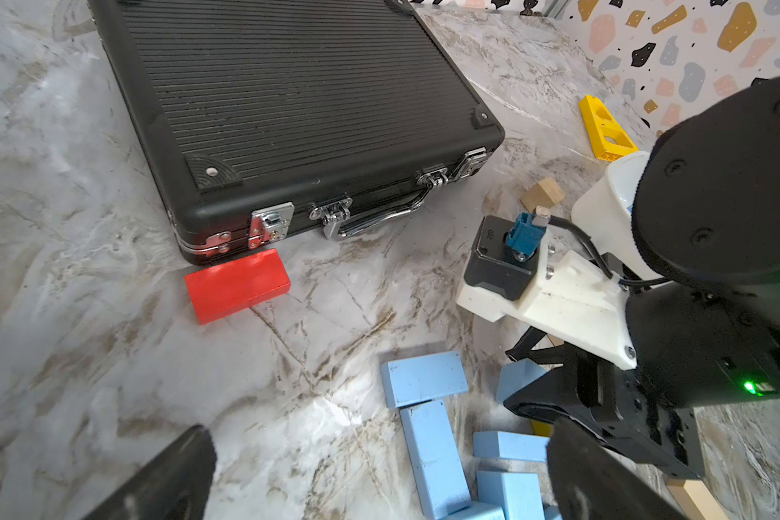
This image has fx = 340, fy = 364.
Is the ribbed black case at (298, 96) positioned to the left or right of the gripper in this frame?
=> Left
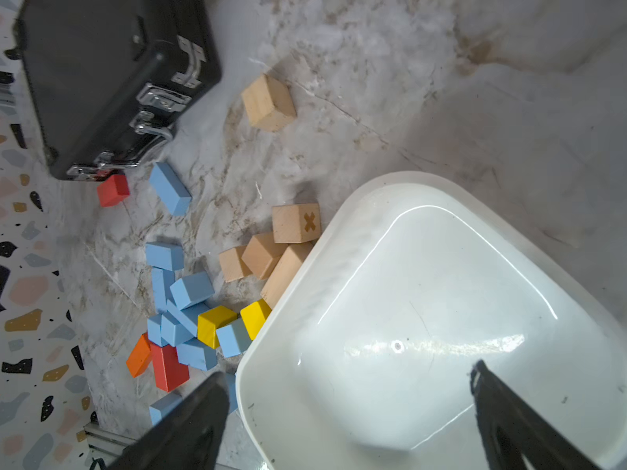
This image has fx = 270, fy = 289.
Is the blue cube at (196, 355) positioned to the left or right of the gripper in this frame?
=> Left
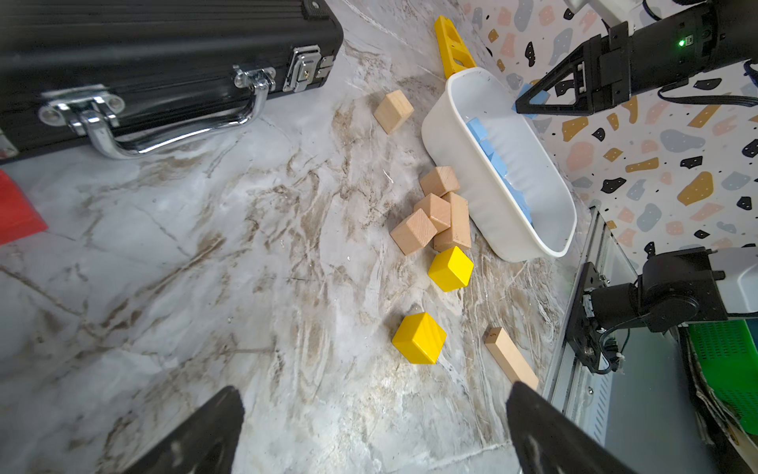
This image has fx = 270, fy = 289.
Is the white tub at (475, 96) positioned to the left or right of the gripper in this frame?
=> Right
